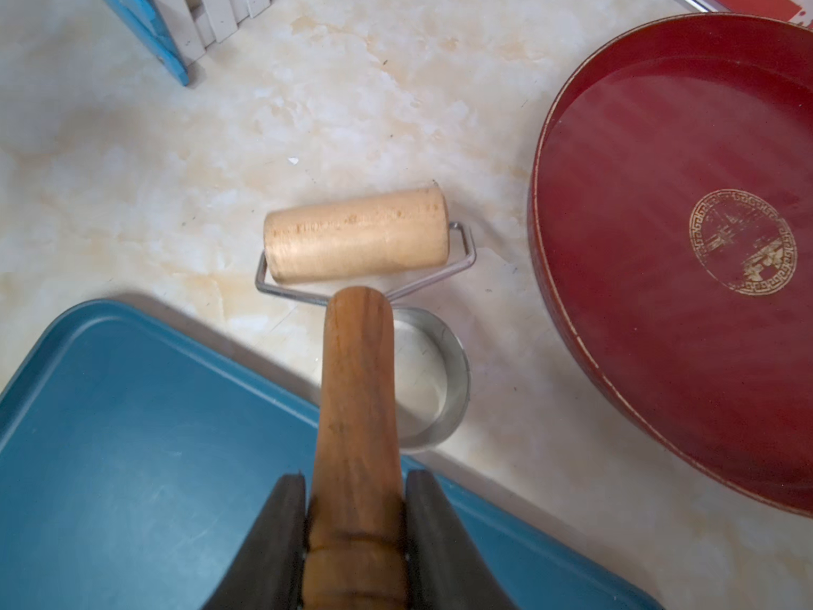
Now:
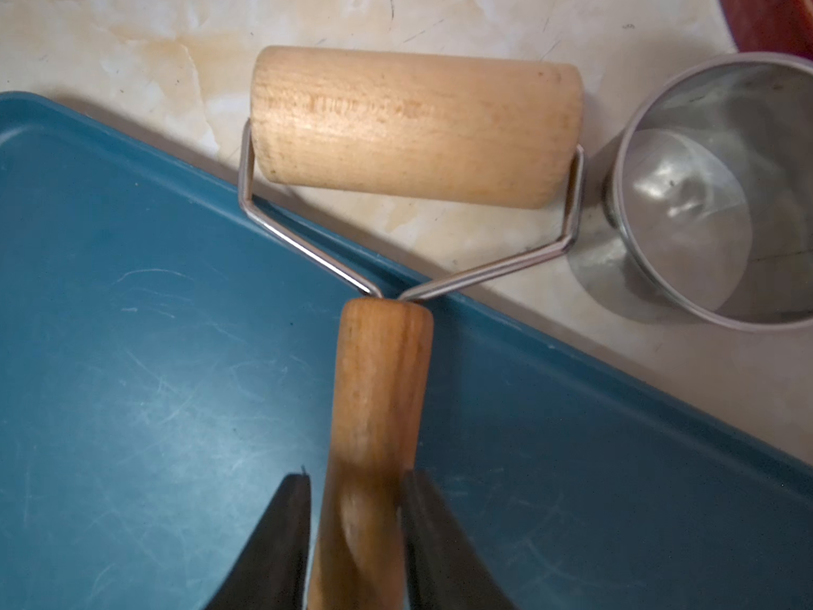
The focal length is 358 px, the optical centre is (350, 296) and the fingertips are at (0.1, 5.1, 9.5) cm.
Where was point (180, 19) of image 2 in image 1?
[212, 262]
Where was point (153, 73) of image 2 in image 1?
[190, 297]
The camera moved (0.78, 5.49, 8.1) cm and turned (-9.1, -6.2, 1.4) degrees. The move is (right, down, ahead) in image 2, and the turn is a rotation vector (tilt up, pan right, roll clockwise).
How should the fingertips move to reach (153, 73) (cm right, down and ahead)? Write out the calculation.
In image 1: (190, 297)
Lens distortion: small, but non-square pixels can throw off triangulation
Estimated depth ≈ 15.3 cm
Right of the camera ≈ -8.5 cm
Down from the camera ≈ -8.9 cm
Offset = (right, down, depth) − fingertips = (-8.5, -8.9, 15.3) − (0.1, 5.1, 9.5) = (-8.6, -14.0, 5.8) cm
Would closing now pinch that exact spot? no
